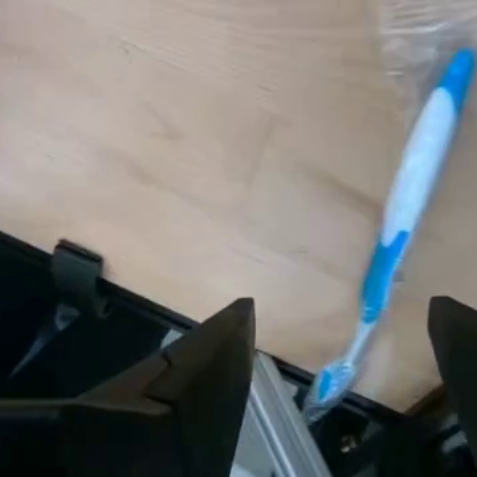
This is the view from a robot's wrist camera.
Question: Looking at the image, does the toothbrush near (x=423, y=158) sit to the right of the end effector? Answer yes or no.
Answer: Yes.

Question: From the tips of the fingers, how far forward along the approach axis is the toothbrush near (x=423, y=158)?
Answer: 5.5 cm in the pointing direction.

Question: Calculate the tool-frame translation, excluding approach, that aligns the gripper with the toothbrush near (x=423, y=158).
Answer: Move 3.2 cm to the right and 3.0 cm up.

